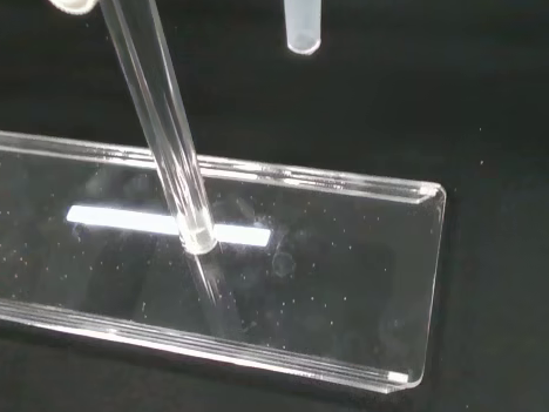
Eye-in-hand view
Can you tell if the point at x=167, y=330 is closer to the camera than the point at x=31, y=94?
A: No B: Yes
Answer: B
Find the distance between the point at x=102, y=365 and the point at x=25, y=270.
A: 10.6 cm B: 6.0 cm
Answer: B
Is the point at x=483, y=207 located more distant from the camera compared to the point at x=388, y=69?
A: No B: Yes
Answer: A
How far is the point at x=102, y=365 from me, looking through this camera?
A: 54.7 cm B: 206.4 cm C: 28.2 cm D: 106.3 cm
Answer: C
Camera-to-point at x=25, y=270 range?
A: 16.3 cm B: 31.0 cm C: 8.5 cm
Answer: B
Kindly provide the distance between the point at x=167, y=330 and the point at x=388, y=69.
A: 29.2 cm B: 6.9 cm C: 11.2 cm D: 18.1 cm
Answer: D
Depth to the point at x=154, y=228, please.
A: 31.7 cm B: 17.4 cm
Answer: A
